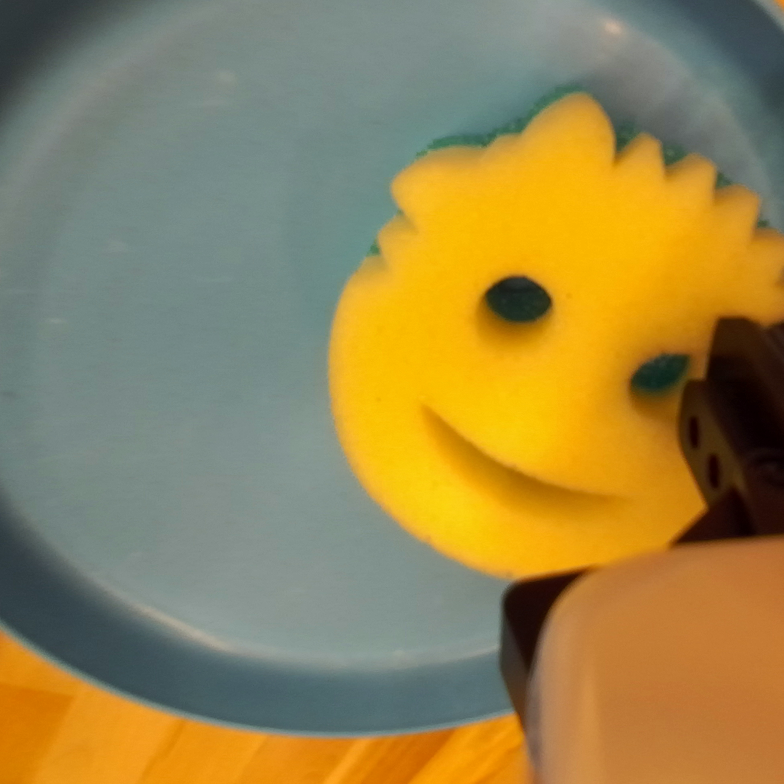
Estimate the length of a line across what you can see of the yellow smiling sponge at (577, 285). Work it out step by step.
Actual span ≈ 9.6 cm
Edges: (440, 551), (653, 139)
Apparent span = sqrt((653 - 440)^2 + (551 - 139)^2) = 464 px
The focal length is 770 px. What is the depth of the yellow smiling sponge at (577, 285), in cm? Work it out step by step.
Depth = focal length * actual span / apparent span = 770 * 9.6 / 464 = 15.9 cm
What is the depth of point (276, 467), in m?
0.220
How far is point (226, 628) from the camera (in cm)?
25.2
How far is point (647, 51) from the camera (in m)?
0.170
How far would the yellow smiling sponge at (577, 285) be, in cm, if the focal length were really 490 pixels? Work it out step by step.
Depth = focal length * actual span / apparent span = 490 * 9.6 / 464 = 10.1 cm
